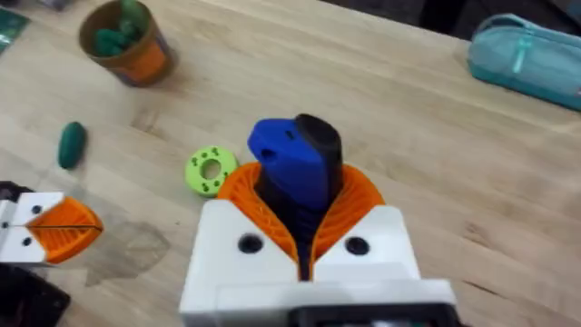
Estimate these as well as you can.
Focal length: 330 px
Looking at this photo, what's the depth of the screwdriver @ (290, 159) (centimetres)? 14.1 cm
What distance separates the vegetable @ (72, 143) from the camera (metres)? 0.597 m
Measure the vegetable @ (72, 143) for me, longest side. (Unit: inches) 3.5 in
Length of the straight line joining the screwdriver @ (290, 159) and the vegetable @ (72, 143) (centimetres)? 60.7 cm
